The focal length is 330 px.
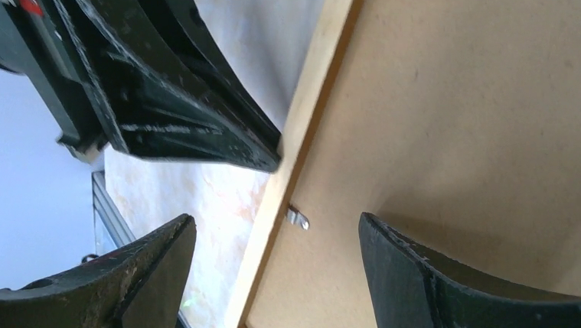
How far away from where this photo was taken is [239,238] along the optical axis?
258 mm

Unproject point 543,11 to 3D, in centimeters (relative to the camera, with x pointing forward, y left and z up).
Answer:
(9.8, -7.4, 4.5)

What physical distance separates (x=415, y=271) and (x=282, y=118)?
0.430 feet

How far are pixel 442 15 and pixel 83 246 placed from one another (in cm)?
71.5

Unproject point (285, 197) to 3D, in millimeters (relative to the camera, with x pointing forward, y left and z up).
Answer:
(187, 3, -19)

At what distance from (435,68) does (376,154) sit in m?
0.042

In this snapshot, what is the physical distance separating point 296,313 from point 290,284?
0.019m

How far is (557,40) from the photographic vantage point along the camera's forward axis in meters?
0.097

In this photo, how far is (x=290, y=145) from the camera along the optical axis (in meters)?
0.172

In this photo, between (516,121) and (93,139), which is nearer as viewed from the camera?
(516,121)

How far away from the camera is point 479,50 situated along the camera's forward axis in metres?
0.113

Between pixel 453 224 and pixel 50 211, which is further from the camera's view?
pixel 50 211

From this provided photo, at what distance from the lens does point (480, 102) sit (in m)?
0.114

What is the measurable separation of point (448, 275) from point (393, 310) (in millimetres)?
32

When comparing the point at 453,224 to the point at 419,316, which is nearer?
the point at 419,316

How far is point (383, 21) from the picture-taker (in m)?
0.135

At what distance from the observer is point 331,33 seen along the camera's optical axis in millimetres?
142

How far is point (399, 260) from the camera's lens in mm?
98

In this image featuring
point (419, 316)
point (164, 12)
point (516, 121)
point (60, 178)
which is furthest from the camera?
point (60, 178)

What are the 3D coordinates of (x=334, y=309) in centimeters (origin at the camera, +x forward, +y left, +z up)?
(18.0, -2.4, -8.0)

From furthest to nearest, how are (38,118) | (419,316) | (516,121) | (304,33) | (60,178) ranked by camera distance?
(60,178) > (38,118) > (304,33) > (516,121) > (419,316)

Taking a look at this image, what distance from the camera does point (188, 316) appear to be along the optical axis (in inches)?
14.28

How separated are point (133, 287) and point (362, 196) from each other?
104mm
